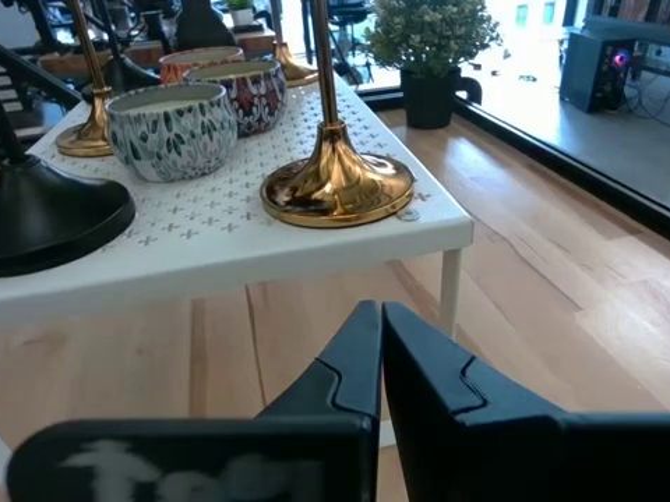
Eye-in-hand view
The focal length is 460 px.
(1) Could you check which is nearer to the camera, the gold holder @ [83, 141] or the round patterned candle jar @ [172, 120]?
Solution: round patterned candle jar
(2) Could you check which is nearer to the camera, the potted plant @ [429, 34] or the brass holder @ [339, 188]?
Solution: brass holder
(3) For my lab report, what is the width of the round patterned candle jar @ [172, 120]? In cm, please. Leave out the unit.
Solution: 5.5
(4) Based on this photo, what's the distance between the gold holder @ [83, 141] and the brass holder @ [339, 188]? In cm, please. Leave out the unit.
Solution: 17.5
